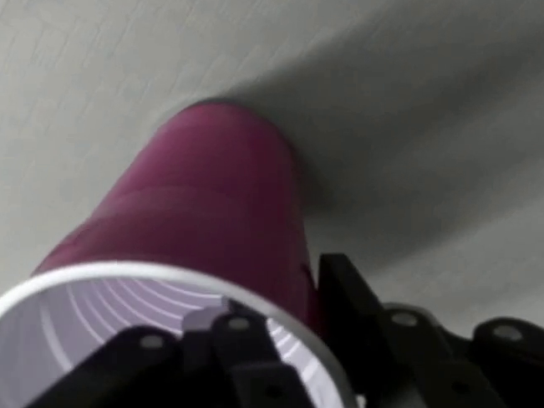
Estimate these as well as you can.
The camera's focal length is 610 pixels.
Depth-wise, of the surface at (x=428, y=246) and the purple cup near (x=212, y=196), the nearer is the purple cup near (x=212, y=196).
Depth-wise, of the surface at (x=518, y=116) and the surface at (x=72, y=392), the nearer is the surface at (x=72, y=392).
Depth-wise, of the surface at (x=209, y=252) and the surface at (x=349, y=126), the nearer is the surface at (x=209, y=252).
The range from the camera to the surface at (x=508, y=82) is two hundred thirty millimetres.
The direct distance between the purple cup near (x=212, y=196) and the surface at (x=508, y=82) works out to one hundred thirty millimetres.
